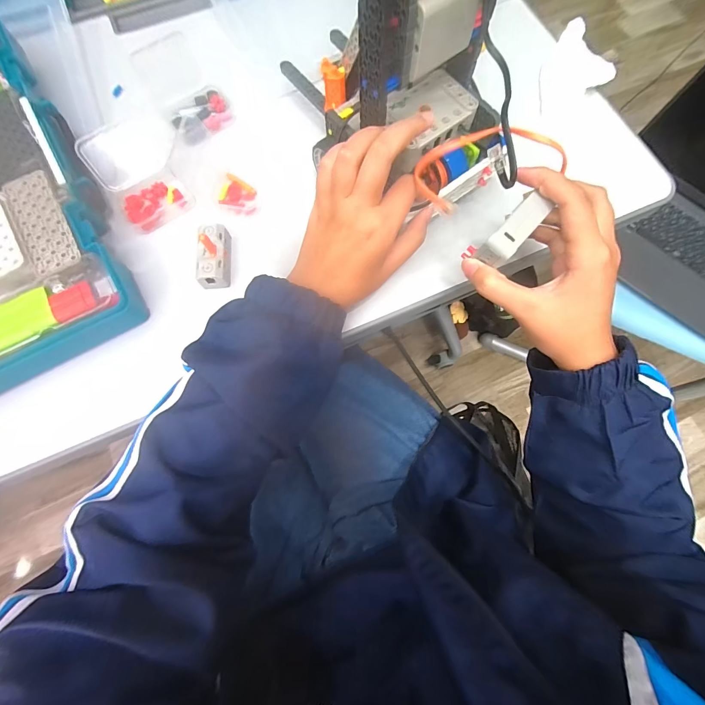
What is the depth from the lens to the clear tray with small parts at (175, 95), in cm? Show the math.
Opposite edges: (150, 42), (213, 134)
Physical size parallel to the image plane ≈ 11.3 cm
Size in pixels = √((213 - 150)² + (134 - 42)²) = 112 px
Focal length ≈ 340 px
Depth = focal length × physical size / size in pixels = 340 × 11.3 / 112 = 34.3 cm
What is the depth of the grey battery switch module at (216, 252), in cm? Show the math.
Opposite edges: (213, 224), (212, 289)
Physical size parallel to the image plane ≈ 5.7 cm
Size in pixels = √((213 - 212)² + (289 - 224)²) = 65 px
Depth = focal length × physical size / size in pixels = 340 × 5.7 / 65 = 29.8 cm
